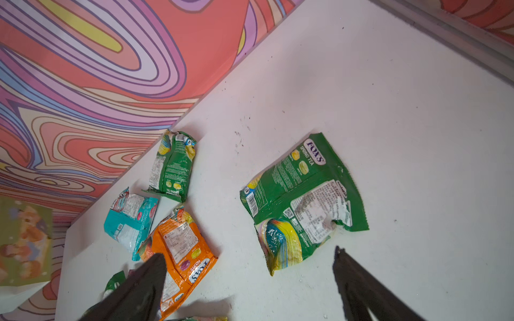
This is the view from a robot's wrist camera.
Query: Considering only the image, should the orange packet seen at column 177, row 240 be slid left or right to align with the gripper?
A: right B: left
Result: A
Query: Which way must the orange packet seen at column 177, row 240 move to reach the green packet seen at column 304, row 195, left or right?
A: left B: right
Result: B
